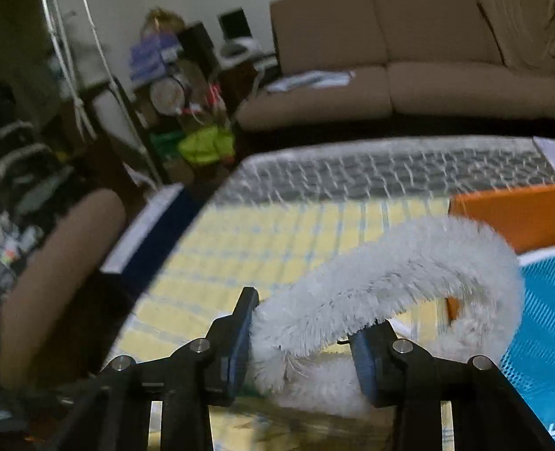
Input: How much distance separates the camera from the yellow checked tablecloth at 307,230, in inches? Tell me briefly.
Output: 13.7 inches.
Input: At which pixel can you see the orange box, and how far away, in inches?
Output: 533,217, 6.7 inches
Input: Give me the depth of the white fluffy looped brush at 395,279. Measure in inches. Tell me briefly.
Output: Its depth is about 3.6 inches.
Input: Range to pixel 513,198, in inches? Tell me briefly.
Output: About 6.6 inches from the camera.
